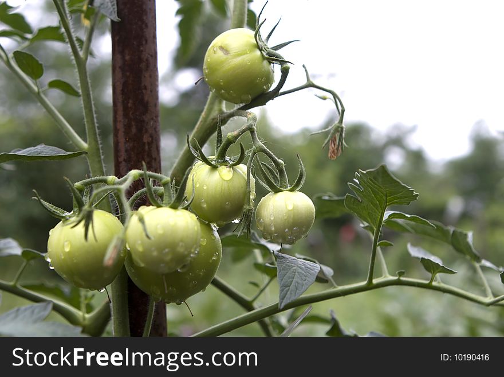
(1) The serrated green leaf @ (377,195) vs the tomato plant leaf @ (439,234): is the first one nearer the camera? Yes or no?
Solution: yes
(2) Pixel (174,241) vs the tomato calyx @ (264,42): is the first one nearer the camera? Yes or no?
Solution: yes
(3) How far off is the unripe tomato cluster from whoever took this picture (centimetres)?
Solution: 42.6 cm
(4) The green tomato @ (181,276) is how far from the camera (centimetres)?
Solution: 43.4 cm
(5) I'm wondering how far the serrated green leaf @ (377,195) is from the tomato plant leaf @ (439,234). Measure in centimetres.
Solution: 17.2 cm
(6) Where along the depth axis is pixel (195,190), counting from the camera (centimetres)?
Solution: 43.0 cm
(7) At what distance from the camera does pixel (263,59) appear (centimetres)?
Solution: 45.8 cm
